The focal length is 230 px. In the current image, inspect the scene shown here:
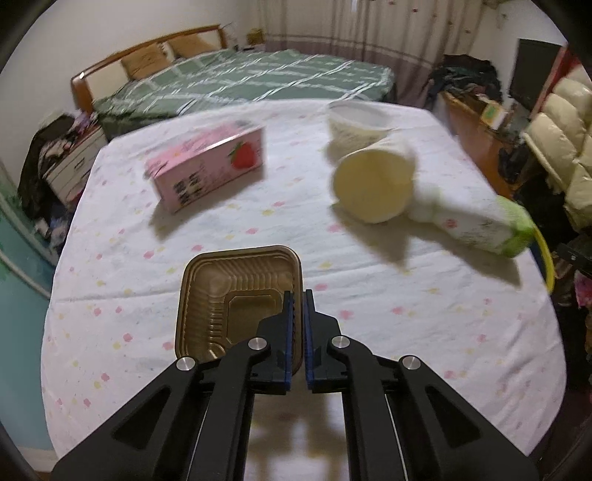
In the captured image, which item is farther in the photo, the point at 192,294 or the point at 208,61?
the point at 208,61

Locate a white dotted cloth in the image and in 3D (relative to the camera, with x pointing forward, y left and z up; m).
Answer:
[370, 289], at (0.159, -0.056, -0.033)

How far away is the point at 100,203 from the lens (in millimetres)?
211

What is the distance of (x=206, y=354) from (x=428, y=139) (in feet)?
1.32

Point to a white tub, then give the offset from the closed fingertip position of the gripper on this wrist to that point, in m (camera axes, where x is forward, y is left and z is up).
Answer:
[355, 126], offset (0.084, -0.066, 0.160)

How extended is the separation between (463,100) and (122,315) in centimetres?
221.4

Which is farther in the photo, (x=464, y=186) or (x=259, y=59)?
(x=259, y=59)

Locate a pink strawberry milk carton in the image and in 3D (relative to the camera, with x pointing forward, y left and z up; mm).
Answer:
(207, 167), at (192, 80, 71)

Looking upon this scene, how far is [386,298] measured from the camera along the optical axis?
15.4 cm

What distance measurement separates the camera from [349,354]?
0.07 m

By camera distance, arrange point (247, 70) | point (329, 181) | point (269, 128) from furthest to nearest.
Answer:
point (247, 70), point (269, 128), point (329, 181)

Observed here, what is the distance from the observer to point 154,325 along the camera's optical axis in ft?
0.45

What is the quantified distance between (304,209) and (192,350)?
0.480ft

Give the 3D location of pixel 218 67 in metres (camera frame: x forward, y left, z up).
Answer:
(1.395, 0.630, 1.469)

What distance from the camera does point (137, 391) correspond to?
10.6 centimetres

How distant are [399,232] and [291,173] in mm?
125

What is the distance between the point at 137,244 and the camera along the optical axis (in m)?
0.18

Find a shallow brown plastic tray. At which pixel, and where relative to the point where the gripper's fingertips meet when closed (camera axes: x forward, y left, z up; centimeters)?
[236, 296], offset (0.1, 3.4, 0.3)

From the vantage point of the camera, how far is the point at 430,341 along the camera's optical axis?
0.13 meters

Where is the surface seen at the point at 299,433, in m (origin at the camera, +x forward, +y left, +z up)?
(0.101, -0.003, -0.114)

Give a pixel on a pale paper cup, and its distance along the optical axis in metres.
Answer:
[373,185], 0.168 metres

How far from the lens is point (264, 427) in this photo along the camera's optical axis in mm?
103

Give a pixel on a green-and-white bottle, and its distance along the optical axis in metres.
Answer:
(477, 226), 0.156 metres
